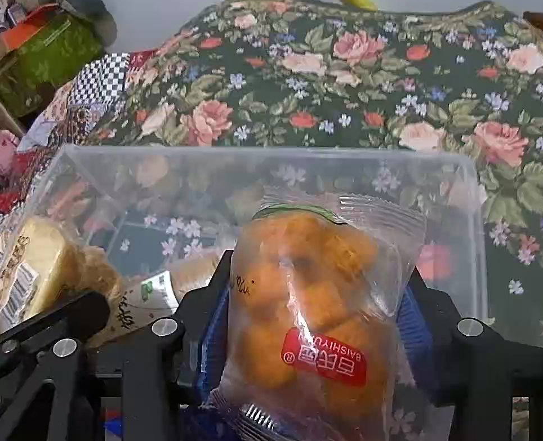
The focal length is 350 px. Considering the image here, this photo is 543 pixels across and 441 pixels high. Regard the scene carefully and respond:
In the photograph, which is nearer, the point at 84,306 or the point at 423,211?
the point at 84,306

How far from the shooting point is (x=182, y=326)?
0.082 m

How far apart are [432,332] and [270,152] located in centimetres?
11.2

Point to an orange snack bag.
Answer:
(319, 299)

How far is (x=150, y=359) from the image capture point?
2.79 inches

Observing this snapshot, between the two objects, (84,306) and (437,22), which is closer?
(84,306)

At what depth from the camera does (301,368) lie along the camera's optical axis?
8.0 cm

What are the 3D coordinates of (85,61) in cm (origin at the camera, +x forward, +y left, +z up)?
(133.7, 89.3, 69.7)

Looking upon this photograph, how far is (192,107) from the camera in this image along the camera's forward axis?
0.324 m

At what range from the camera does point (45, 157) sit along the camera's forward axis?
0.732 metres

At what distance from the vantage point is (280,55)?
14.81 inches

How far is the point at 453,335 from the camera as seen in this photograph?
0.233ft

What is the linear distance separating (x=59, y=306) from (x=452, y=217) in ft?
0.521

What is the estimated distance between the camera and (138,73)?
441mm

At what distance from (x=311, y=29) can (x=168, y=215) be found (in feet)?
1.038

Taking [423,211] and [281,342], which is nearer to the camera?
[281,342]

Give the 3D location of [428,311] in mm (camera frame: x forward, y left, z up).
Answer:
(81, -39, -25)

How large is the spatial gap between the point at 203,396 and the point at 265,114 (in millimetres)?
270
